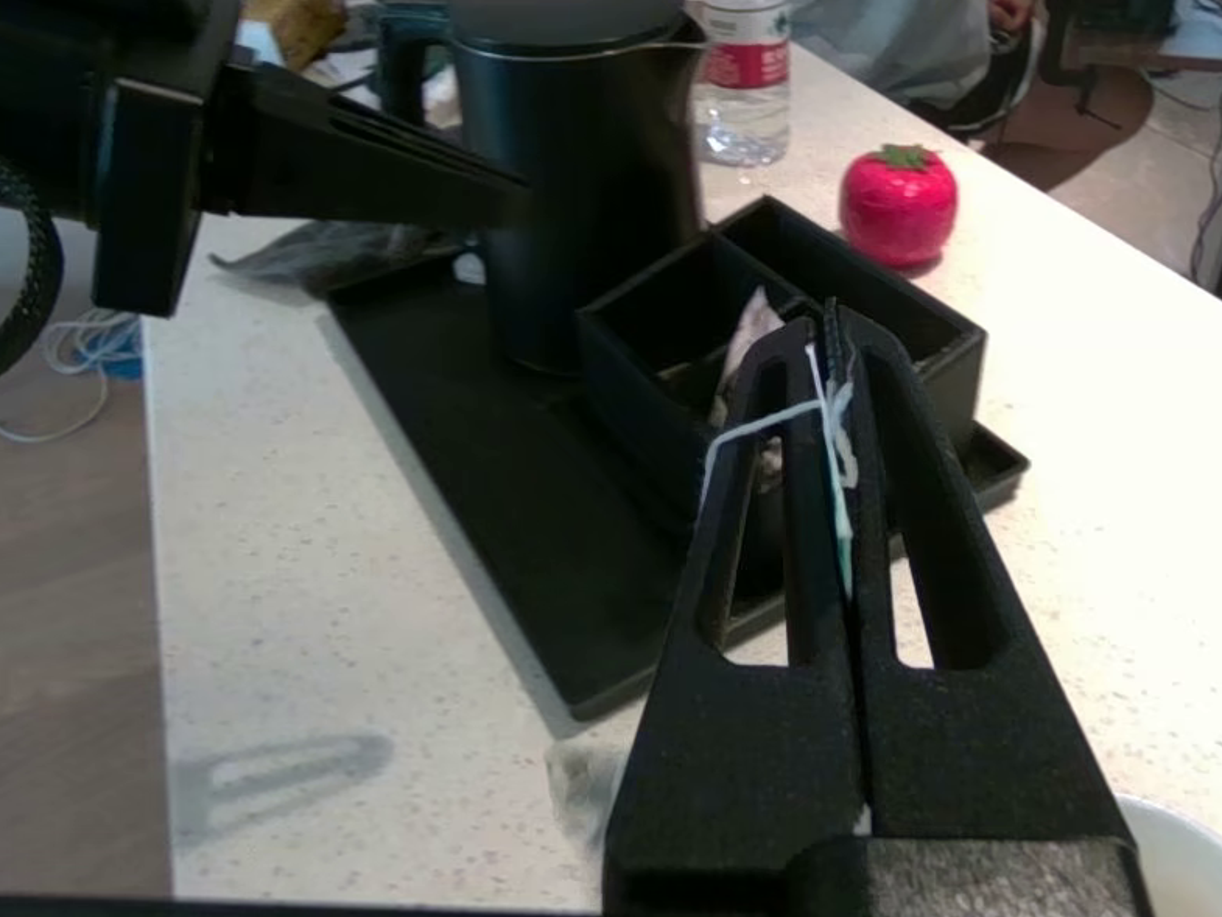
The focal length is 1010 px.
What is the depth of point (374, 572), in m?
0.46
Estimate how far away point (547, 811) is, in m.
0.36
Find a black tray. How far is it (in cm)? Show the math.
Pixel: (573, 525)
Edges: (454, 514), (603, 424)
Size in pixels = √((603 − 454)² + (514 − 424)²) = 174 px
Actual size ≈ 8.8 cm
Distance = focal length × actual size / size in pixels = 1010 × 8.8 / 174 = 51.1 cm
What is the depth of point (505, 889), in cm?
33.7
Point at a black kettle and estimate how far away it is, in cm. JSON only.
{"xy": [573, 42], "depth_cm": 45.7}
